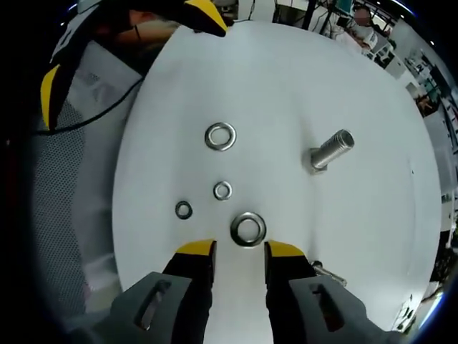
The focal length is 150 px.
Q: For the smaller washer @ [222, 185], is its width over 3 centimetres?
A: No
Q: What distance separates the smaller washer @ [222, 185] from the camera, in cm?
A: Looks like 15.2 centimetres.
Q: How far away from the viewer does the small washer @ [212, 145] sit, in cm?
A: It's roughly 16.2 centimetres from the lens.
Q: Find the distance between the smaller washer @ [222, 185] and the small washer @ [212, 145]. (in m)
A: Straight line: 0.046 metres.
